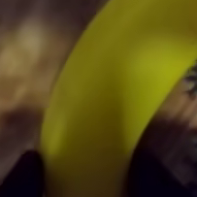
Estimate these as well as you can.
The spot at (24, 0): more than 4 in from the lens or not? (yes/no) yes
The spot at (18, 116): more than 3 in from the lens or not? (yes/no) yes
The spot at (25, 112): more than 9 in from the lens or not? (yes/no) no
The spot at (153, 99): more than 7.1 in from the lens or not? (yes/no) no
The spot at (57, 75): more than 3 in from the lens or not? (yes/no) yes
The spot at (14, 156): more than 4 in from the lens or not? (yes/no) yes
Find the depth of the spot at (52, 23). 6 in
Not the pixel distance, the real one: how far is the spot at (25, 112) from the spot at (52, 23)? 2 in
